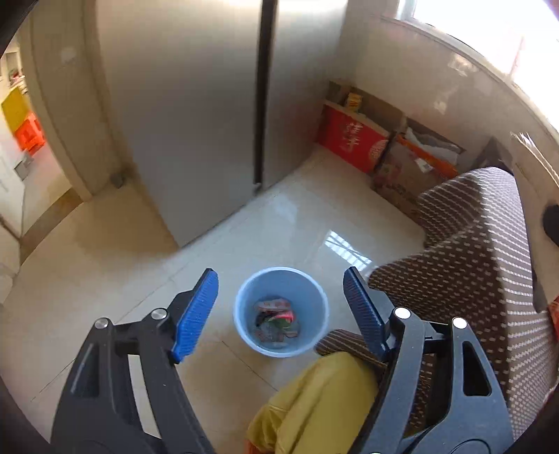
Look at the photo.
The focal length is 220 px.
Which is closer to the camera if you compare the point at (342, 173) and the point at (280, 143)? Pretty sure it's the point at (280, 143).
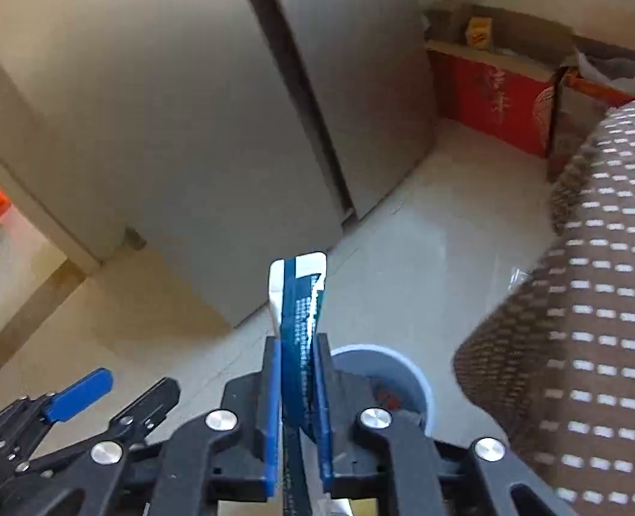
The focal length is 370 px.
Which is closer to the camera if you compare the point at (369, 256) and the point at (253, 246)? Pretty sure it's the point at (253, 246).
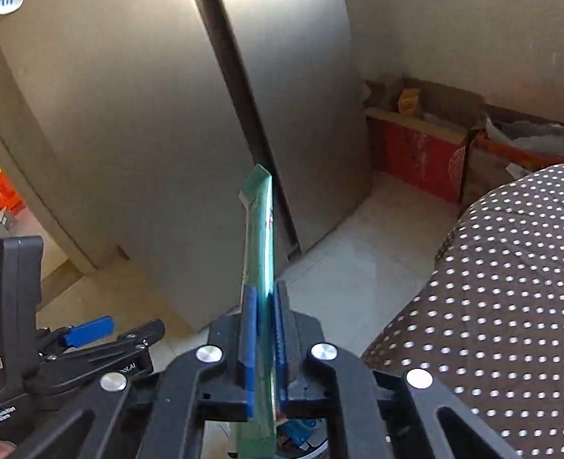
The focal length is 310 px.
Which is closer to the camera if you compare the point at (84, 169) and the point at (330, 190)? Pretty sure it's the point at (84, 169).
